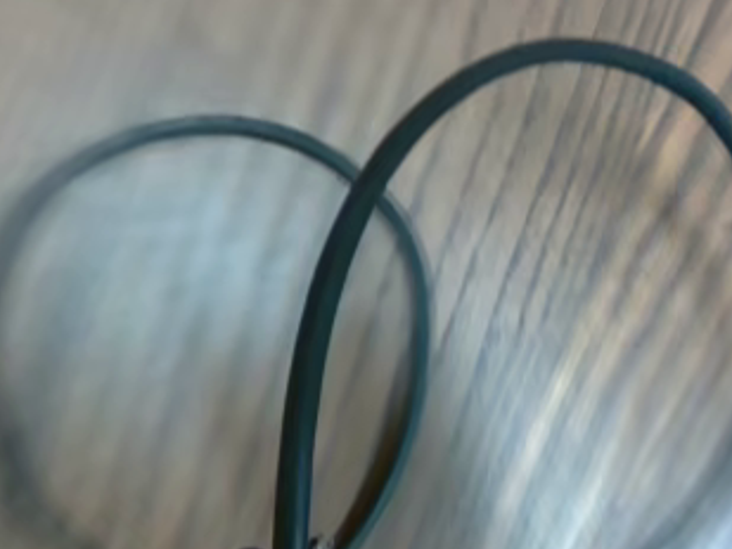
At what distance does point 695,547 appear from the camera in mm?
187

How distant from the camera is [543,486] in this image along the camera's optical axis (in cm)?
18.5

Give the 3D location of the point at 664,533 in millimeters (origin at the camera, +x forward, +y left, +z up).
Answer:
(187, -71, -62)

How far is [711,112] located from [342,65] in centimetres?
9.1

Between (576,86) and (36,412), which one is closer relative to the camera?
(36,412)

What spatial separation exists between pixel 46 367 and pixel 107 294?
0.023m

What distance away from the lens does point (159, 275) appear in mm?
181

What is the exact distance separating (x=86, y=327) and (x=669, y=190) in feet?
0.475

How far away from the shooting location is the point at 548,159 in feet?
0.634

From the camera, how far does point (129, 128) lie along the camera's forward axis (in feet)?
0.604

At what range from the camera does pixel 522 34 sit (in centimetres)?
19.6

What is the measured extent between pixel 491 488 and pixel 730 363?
0.066 meters

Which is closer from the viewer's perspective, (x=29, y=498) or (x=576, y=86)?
(x=29, y=498)

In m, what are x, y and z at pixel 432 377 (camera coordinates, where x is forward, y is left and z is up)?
(0.185, -0.015, -0.025)

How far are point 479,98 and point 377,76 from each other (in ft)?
0.083

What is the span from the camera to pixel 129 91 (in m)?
0.185

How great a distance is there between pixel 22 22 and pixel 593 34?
0.458 feet

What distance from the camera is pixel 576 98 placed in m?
0.195

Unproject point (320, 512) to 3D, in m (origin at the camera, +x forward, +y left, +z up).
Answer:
(0.179, 0.011, -0.056)

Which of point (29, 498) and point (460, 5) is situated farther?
point (460, 5)

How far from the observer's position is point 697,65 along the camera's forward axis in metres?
0.199
